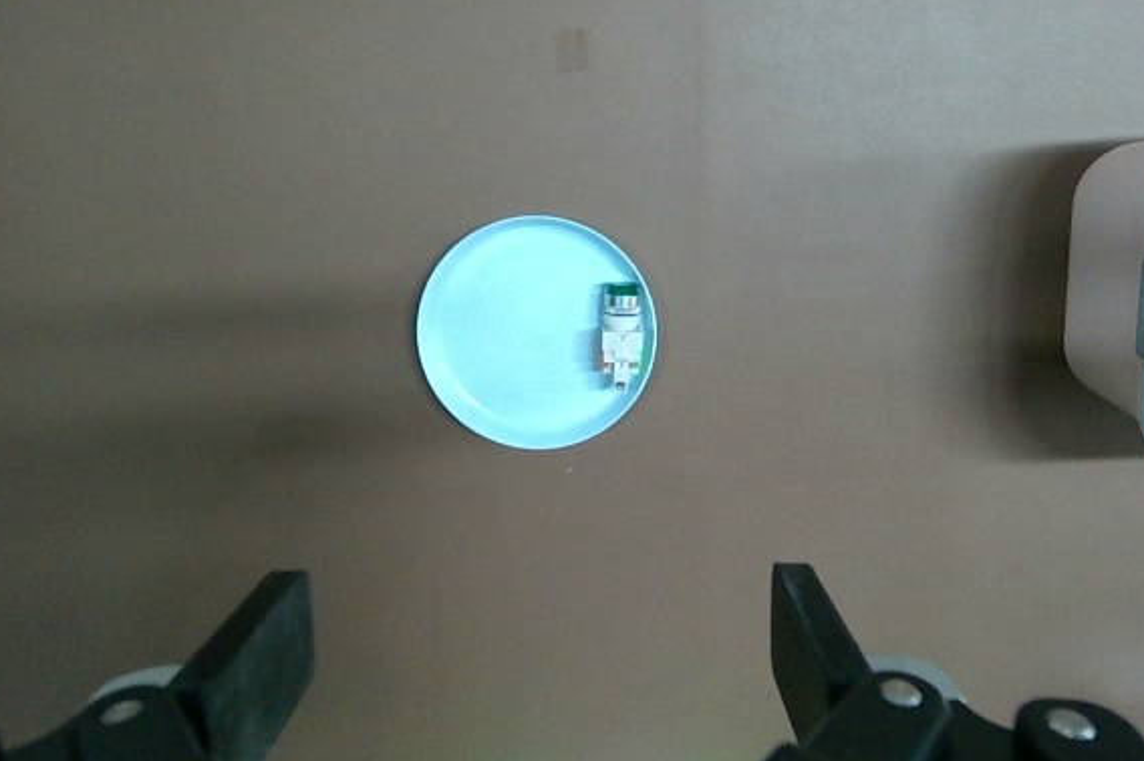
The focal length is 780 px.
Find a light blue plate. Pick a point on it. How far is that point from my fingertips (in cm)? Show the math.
Where the fingertips would meet: pixel (546, 585), depth ≈ 16.4 cm
Light blue plate: pixel (510, 311), depth ≈ 61.2 cm
Forward = object depth - fingertip depth = 61.2 - 16.4 = 44.8 cm
Right of the fingertips ≈ -5.6 cm
Down from the fingertips ≈ -4.6 cm
Distance = sqrt(forward^2 + right^2 + down^2) = sqrt(44.8^2 + (-5.6)^2 + (-4.6)^2) = 45.4 cm
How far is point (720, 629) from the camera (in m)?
0.663
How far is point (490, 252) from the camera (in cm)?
60.3
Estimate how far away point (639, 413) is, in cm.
63.0
